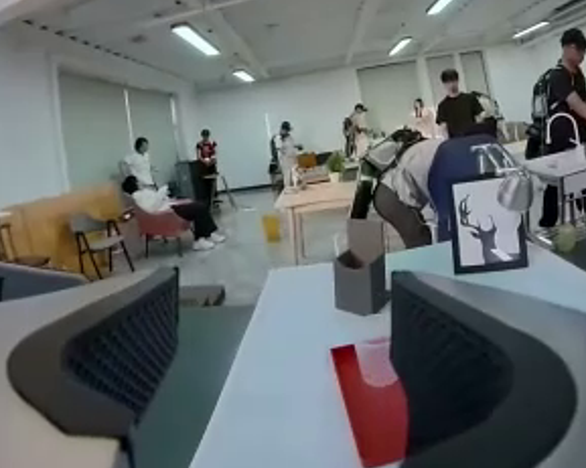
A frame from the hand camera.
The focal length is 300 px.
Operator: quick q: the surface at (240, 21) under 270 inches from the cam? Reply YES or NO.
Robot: YES
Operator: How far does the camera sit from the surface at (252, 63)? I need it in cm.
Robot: 415.1 centimetres
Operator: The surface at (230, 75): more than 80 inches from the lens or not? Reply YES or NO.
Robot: YES
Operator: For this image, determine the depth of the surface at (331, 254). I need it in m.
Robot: 3.209 metres
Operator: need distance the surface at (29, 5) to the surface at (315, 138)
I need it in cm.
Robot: 398.7 centimetres
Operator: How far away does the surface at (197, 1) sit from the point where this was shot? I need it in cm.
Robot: 232.0 centimetres
